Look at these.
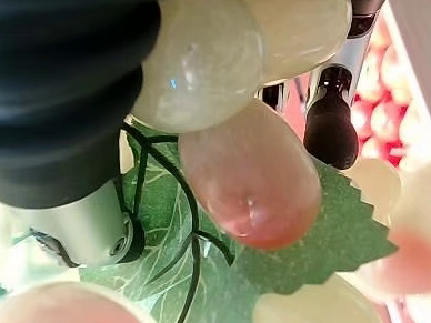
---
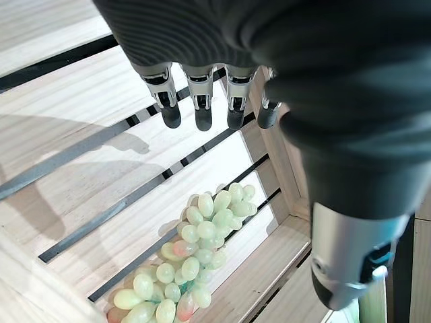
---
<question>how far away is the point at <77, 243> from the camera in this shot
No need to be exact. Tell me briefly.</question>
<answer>It's 230 mm away.</answer>
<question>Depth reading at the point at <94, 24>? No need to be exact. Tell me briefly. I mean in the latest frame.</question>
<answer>I'd estimate 203 mm.</answer>
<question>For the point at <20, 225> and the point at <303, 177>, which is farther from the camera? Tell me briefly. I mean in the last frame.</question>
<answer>I'd go with the point at <303, 177>.</answer>
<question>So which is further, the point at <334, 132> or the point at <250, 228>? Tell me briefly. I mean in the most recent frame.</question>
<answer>The farther one is the point at <250, 228>.</answer>
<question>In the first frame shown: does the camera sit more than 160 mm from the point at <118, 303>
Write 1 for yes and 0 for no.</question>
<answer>0</answer>
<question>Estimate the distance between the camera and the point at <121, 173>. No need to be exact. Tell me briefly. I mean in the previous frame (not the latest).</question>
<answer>That's 82 mm.</answer>
